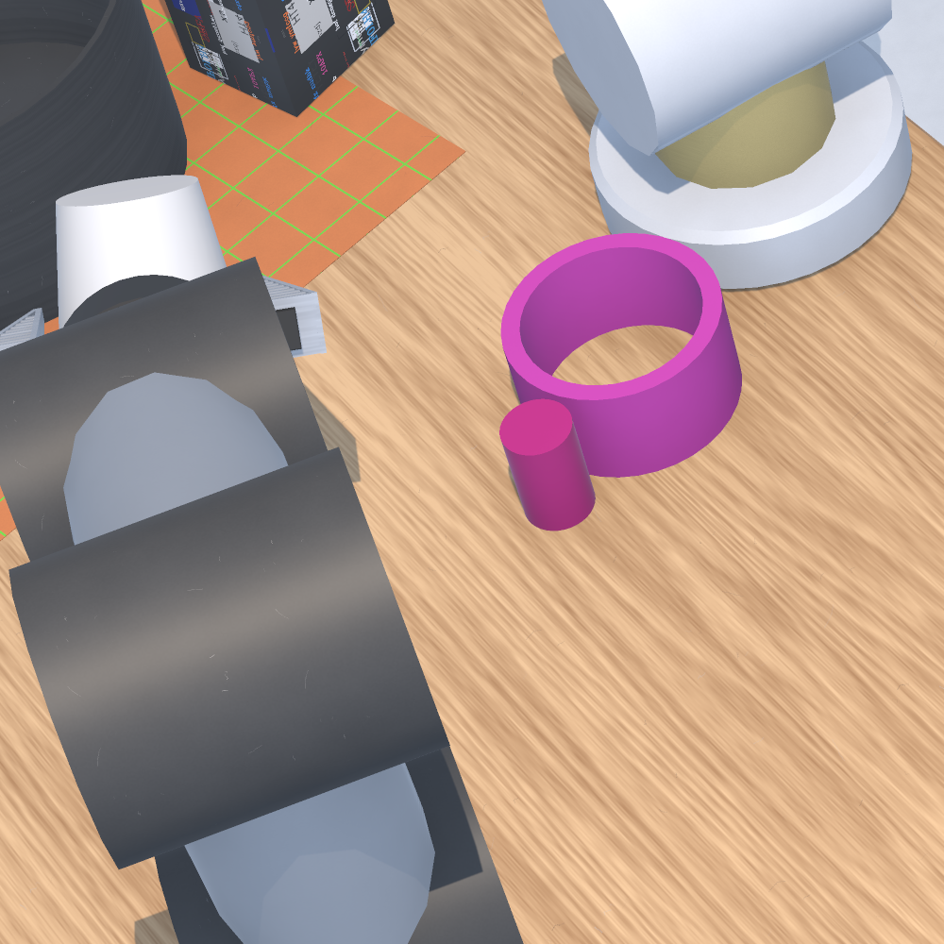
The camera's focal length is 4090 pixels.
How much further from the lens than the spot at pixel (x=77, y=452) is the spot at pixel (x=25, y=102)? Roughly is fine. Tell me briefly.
2ft, approximately.
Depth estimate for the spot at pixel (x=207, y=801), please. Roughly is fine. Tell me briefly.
Roughly 4ft.
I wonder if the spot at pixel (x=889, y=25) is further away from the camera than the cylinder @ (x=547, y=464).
Yes.
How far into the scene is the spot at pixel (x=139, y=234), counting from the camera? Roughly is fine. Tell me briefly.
Its depth is about 5ft.
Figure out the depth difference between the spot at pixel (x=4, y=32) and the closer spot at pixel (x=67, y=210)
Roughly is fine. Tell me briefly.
My estimate is 1ft.
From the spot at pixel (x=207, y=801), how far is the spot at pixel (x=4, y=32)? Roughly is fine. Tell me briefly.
Somewhere around 3ft.
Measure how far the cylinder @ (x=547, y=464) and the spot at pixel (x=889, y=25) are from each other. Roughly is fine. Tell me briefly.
The distance is about 5ft.
